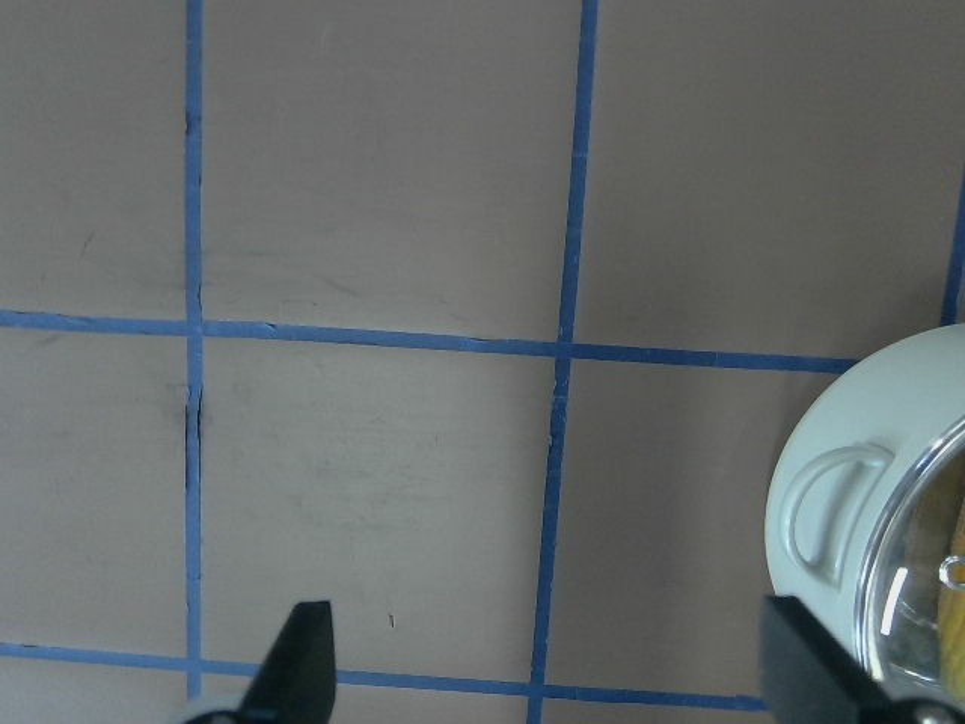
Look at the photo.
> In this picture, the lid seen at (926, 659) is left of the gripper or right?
Should be right.
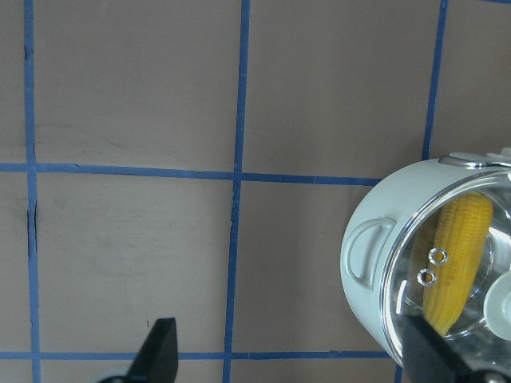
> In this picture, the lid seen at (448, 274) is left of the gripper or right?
Should be right.
